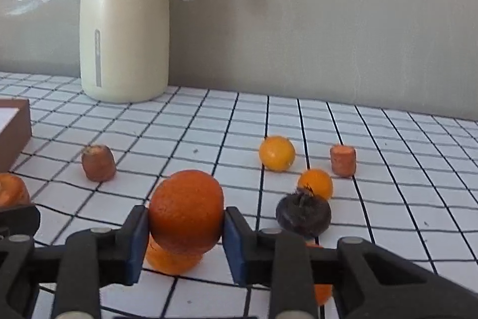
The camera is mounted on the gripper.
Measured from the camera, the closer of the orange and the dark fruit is the orange.
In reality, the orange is 0.03m wide.
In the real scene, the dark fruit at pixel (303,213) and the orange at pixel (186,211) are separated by 0.15m, point to point.
